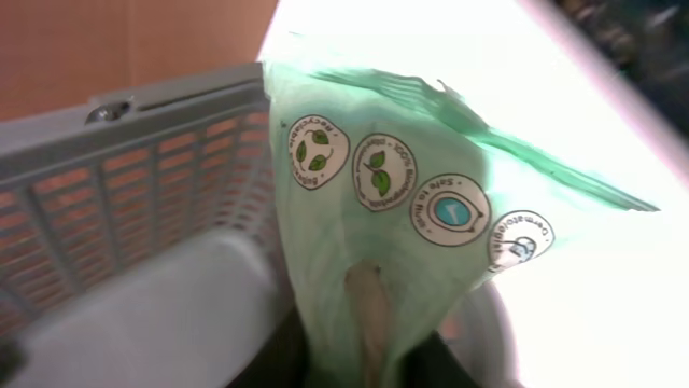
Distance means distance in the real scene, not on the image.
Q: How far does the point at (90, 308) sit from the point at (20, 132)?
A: Looks like 24.8 centimeters.
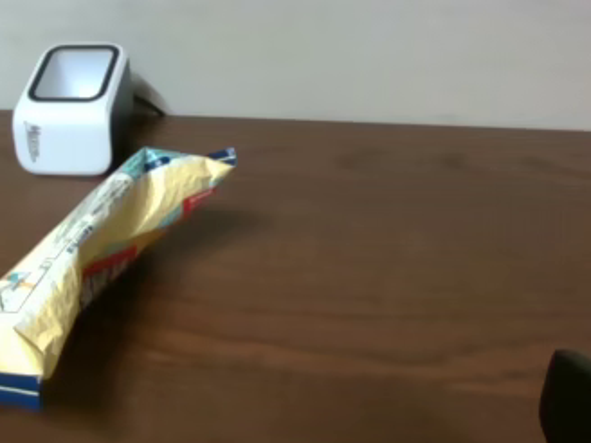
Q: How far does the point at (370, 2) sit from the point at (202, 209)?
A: Looks like 25.0 centimeters.
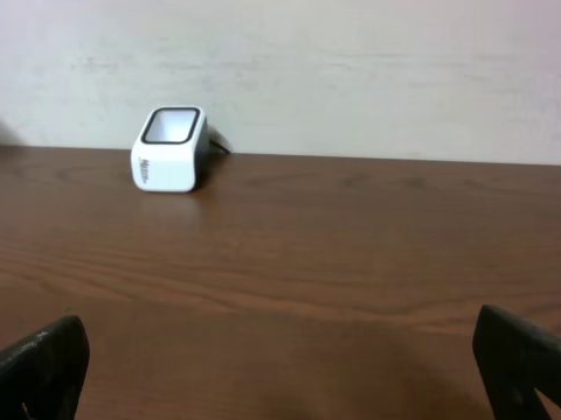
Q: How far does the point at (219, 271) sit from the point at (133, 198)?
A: Looks like 20.4 centimeters.
